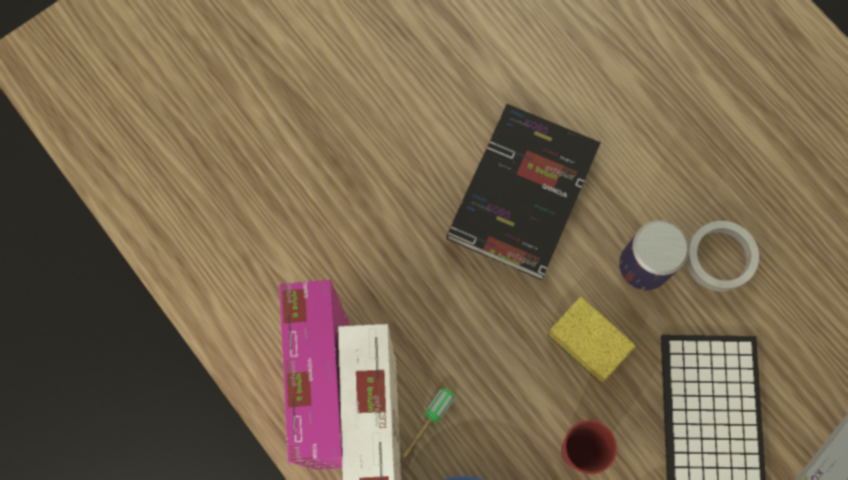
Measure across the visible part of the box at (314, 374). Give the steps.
True span ≈ 6.0 cm
Opposite edges: (284, 376), (339, 374)
Span in the image = √((339 - 284)² + (376 - 374)²) = 55 px
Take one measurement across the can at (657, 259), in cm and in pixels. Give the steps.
True span ≈ 7.0 cm
Opposite edges: (634, 236), (672, 274)
Span in the image = √((672 - 634)² + (274 - 236)²) = 54 px
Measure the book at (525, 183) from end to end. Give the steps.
True span ≈ 22.0 cm
Opposite edges: (493, 259), (552, 122)
Span in the image = √((552 - 493)² + (259 - 122)²) = 149 px
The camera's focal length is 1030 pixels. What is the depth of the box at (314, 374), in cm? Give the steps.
Distance from the camera = focal length · true span / span in the image = 1030 · 6.0 / 55 = 112.4 cm
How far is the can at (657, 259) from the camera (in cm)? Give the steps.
Distance from the camera = focal length · true span / span in the image = 1030 · 7.0 / 54 = 133.5 cm
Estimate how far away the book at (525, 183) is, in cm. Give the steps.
Distance from the camera = focal length · true span / span in the image = 1030 · 22.0 / 149 = 152.1 cm
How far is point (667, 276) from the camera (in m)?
1.358
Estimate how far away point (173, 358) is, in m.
2.039
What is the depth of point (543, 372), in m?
1.417
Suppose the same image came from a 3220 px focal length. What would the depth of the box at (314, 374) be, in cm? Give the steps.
Distance from the camera = focal length · true span / span in the image = 3220 · 6.0 / 55 = 351.3 cm
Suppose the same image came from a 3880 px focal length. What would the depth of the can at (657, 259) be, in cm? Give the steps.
Distance from the camera = focal length · true span / span in the image = 3880 · 7.0 / 54 = 503.0 cm
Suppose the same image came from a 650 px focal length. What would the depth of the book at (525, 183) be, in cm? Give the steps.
Distance from the camera = focal length · true span / span in the image = 650 · 22.0 / 149 = 96.0 cm
